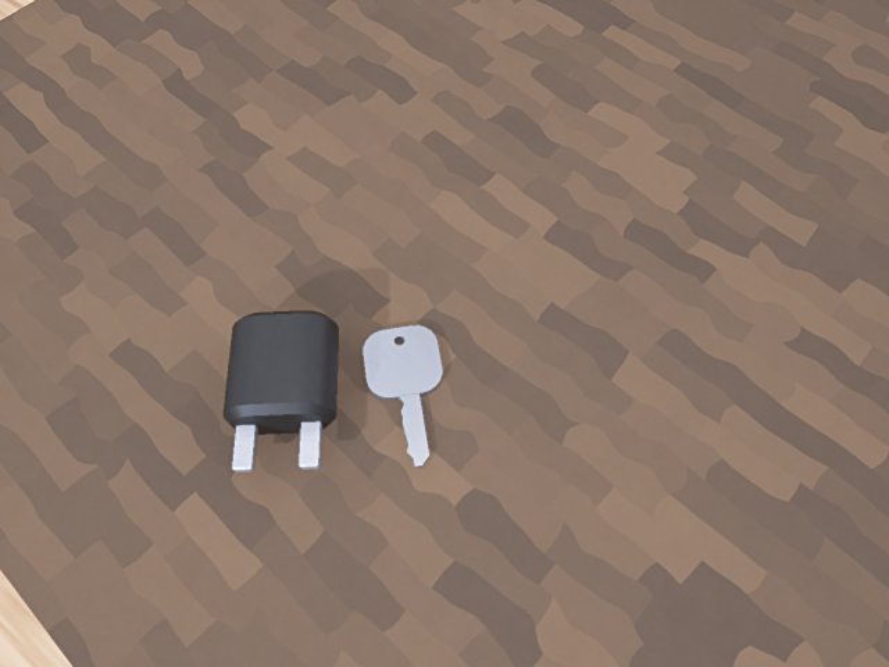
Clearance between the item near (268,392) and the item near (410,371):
0.010 m
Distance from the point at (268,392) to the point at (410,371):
0.052 m
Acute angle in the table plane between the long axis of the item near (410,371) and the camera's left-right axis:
81°
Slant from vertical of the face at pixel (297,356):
86°
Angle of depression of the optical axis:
62°
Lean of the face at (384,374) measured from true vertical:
90°
